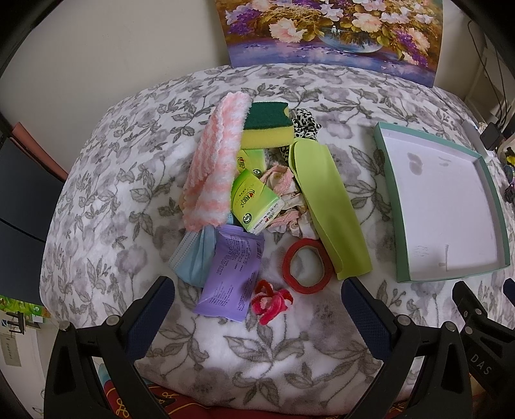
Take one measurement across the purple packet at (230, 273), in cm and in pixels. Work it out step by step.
Real size ≈ 9.1 cm
Edges: (218, 316), (243, 229)
Size in the image = sqrt((243 - 218)^2 + (316 - 229)^2) = 91 px
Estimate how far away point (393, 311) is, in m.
0.168
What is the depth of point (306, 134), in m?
0.243
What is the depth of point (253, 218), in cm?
19.5
